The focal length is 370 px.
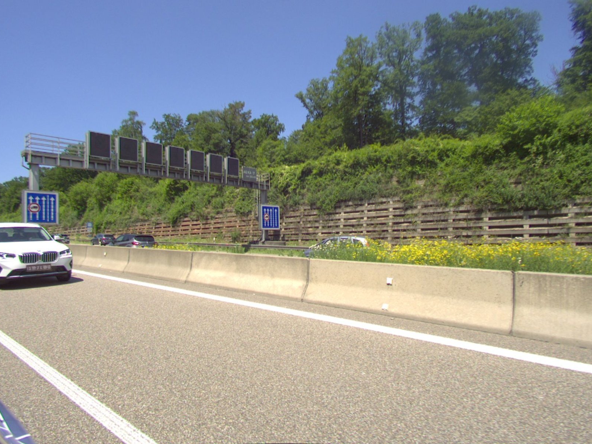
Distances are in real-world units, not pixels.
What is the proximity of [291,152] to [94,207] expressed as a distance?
40.5 metres

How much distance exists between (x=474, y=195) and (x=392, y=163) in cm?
735

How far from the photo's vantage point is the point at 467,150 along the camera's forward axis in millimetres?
28464

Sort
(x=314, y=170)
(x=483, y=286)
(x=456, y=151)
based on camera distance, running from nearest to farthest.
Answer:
(x=483, y=286) → (x=456, y=151) → (x=314, y=170)

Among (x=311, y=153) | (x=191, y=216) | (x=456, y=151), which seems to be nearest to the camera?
(x=456, y=151)

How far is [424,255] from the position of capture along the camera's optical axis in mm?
6373

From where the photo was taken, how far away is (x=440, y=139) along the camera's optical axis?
1202 inches

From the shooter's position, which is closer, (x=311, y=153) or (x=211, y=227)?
(x=211, y=227)

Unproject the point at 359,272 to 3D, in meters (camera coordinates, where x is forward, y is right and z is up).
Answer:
(6.51, 1.10, -0.86)

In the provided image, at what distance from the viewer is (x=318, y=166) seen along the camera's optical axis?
120ft

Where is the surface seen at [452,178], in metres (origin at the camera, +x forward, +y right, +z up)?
(28.26, 11.80, 3.20)

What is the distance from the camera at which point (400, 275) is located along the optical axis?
6.12 meters

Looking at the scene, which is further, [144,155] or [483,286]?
[144,155]

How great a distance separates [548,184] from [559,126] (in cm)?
382

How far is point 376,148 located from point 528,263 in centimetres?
2906

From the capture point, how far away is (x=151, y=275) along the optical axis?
10585 mm

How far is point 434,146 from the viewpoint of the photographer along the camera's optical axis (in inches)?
1170

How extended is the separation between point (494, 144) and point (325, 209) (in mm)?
14872

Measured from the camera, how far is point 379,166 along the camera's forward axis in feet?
108

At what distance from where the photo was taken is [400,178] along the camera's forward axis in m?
31.3

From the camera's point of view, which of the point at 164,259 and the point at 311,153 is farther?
the point at 311,153

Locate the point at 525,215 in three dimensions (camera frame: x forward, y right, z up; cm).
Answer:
(2492, 1521, 44)

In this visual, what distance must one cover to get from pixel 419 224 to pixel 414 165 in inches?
194
